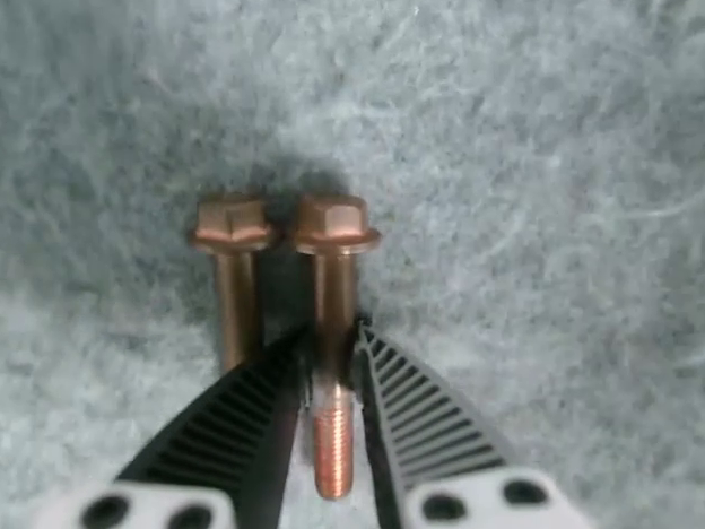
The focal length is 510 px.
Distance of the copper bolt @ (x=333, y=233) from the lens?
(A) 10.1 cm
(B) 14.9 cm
(A) 10.1 cm
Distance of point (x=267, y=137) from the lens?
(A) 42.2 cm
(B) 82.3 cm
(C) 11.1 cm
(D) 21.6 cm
(C) 11.1 cm
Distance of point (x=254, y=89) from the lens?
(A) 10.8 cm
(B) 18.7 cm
(A) 10.8 cm
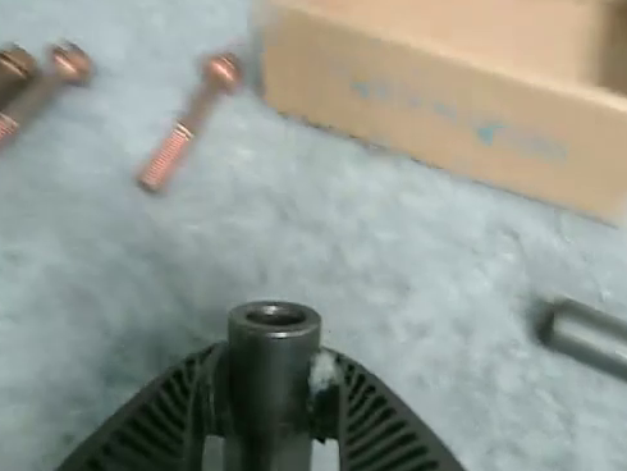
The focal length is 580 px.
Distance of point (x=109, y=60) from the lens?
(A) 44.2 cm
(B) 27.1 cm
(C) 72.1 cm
(B) 27.1 cm
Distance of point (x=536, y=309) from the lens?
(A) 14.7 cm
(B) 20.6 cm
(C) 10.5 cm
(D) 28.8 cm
(B) 20.6 cm
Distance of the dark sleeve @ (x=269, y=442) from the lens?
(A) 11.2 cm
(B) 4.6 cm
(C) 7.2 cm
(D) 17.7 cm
(A) 11.2 cm
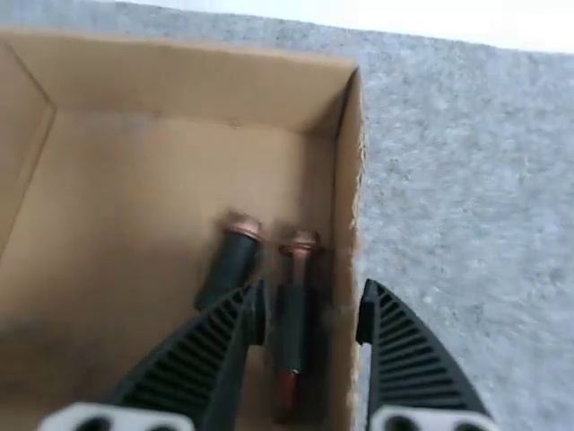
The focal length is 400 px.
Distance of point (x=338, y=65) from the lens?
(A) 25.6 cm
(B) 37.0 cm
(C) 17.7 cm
(C) 17.7 cm
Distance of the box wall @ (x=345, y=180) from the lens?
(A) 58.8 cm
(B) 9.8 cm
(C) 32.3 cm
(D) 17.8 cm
(D) 17.8 cm
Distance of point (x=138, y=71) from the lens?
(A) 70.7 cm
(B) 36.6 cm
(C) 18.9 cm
(C) 18.9 cm
